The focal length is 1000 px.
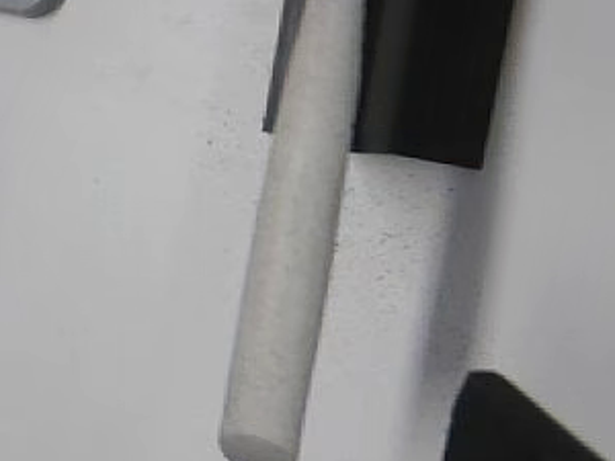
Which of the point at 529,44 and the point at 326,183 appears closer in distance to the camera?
the point at 326,183

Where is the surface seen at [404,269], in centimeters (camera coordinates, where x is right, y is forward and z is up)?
(3.5, 36.3, -1.4)

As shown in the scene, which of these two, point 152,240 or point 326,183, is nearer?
point 326,183

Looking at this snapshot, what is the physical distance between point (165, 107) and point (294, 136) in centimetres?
16.5

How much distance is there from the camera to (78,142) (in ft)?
1.249

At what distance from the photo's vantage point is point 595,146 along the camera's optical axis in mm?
349

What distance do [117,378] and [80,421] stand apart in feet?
0.078

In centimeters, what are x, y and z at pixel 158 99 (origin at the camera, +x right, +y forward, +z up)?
(-5.6, 37.4, 4.9)

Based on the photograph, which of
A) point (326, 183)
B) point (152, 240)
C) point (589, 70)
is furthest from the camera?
point (152, 240)

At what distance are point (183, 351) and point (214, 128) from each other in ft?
0.281

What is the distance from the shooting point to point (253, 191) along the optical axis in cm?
37.1

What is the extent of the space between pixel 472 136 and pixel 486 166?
0.040 feet

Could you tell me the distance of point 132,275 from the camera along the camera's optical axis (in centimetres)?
38.1

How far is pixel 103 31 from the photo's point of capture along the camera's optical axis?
37.6 centimetres

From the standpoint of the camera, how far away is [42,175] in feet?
1.261

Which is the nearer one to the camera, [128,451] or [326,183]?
[326,183]

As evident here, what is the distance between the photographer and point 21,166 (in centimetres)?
38.6

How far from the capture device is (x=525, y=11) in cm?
35.0

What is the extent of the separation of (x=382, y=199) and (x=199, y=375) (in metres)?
0.096

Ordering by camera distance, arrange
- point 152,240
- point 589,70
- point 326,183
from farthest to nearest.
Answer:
1. point 152,240
2. point 589,70
3. point 326,183

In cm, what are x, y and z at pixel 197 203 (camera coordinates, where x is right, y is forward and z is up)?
(-4.1, 37.4, 1.0)

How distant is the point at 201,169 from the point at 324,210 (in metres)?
0.160

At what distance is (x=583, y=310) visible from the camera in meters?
0.354
